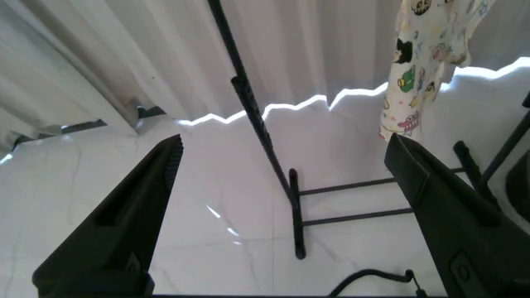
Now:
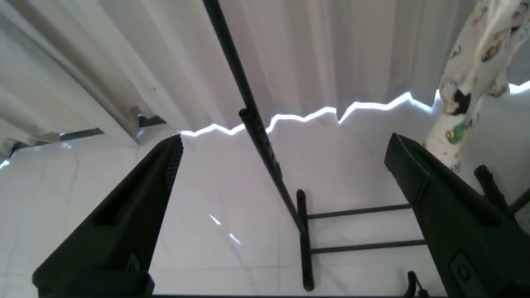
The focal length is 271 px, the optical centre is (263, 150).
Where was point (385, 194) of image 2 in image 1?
[371, 171]
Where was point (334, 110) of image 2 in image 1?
[324, 97]
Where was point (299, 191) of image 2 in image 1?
[291, 170]
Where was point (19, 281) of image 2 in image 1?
[27, 263]
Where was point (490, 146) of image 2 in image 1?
[467, 124]
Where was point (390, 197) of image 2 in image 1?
[375, 173]
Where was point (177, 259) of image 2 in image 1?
[177, 237]
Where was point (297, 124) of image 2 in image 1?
[290, 112]
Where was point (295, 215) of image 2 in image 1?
[286, 187]
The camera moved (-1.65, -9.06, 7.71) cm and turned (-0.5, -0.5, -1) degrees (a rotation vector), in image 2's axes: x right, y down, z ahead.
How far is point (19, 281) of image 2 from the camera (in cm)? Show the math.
In image 1: (27, 263)
Lens distortion: small
Corrected for the turn = (27, 263) rotated by (0.5, 0.5, 1) degrees = (30, 255)
Disparity in y = 255 - 281 = -26 px
Pixels from centre = 255 - 150 = 105 px
Depth = (focal length · move down - pixels from centre · move ahead) / disparity = (271 · (-9.06) - 105 · 7.71) / (-26) = (-2455.26 - 809.55) / (-26) = -3264.81 / (-26) = 125.6 cm
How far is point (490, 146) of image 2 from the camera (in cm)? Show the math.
In image 1: (467, 124)
Lens distortion: small
Corrected for the turn = (467, 124) rotated by (0.5, 0.5, 1) degrees = (471, 125)
Disparity in y = 125 - 146 = -21 px
Pixels from centre = 125 - 150 = -25 px
Depth = (focal length · move down - pixels from centre · move ahead) / disparity = (271 · (-9.06) - (-25) · 7.71) / (-21) = (-2455.26 - (-192.75)) / (-21) = -2262.51 / (-21) = 107.7 cm
